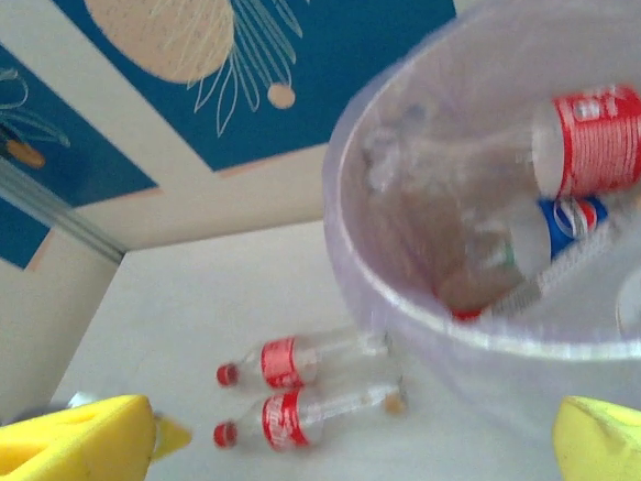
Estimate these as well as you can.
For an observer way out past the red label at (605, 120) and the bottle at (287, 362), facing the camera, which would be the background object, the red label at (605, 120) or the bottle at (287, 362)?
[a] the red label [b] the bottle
a

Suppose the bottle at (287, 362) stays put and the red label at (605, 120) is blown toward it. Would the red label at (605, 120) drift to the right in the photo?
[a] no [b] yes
a

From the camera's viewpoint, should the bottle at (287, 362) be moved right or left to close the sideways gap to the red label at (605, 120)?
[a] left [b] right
b

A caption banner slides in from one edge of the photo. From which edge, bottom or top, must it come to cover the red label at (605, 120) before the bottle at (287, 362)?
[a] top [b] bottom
a

